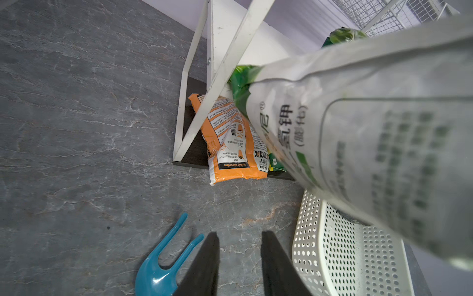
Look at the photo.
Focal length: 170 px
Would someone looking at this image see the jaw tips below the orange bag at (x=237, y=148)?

Yes.

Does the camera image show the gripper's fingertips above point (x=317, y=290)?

Yes.

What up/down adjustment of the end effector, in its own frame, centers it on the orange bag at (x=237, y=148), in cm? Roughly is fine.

Move the gripper 4 centimeters down.

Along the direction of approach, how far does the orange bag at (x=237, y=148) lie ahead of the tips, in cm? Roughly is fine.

Close to 18 centimeters.

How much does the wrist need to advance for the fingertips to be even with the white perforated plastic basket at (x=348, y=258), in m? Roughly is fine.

0.17 meters in the pointing direction.

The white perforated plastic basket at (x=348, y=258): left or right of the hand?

The answer is right.

